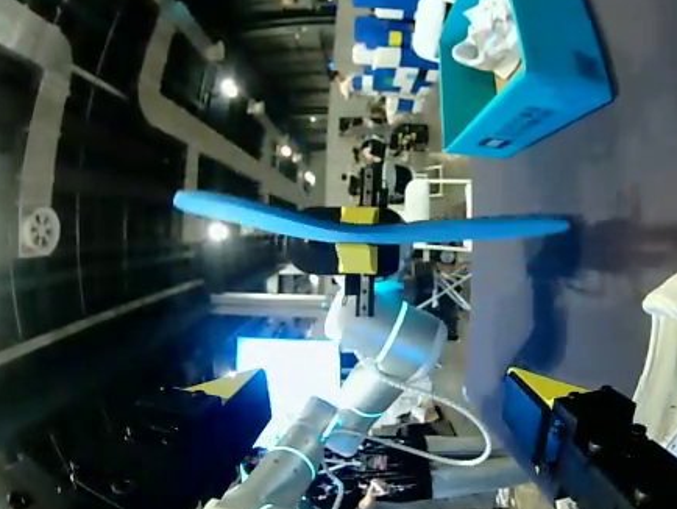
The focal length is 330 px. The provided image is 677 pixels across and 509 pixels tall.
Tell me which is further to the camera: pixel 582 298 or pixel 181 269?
pixel 181 269

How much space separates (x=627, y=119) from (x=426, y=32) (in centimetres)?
168.8

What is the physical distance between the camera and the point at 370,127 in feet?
19.266

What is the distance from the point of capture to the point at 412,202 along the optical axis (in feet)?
6.471

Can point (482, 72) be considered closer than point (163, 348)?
Yes

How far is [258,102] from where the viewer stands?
6.545m

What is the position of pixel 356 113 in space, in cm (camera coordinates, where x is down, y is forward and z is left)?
(-275.2, 600.1, -28.6)

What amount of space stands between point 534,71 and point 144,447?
0.420 metres

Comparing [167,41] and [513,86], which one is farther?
[167,41]

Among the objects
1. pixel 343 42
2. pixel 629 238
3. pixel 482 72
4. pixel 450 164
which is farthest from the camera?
pixel 343 42

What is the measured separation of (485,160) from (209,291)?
5.955 m

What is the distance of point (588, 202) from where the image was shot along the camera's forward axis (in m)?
0.356

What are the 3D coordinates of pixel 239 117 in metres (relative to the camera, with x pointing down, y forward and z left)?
(-2.864, 6.368, 2.187)

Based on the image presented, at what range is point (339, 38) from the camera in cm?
527.9

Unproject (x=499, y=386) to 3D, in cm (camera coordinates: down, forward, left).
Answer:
(30.8, 64.7, -36.3)

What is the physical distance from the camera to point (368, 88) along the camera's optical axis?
438.3 centimetres

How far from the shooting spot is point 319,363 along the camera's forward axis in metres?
1.890

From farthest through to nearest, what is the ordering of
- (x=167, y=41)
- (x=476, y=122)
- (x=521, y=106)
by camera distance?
1. (x=167, y=41)
2. (x=476, y=122)
3. (x=521, y=106)

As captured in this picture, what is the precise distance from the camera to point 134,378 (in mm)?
4183

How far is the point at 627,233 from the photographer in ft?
0.909

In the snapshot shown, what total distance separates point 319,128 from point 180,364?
5366 mm

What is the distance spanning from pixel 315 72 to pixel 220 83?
2.042m

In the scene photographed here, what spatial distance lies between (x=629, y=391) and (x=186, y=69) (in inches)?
253.05
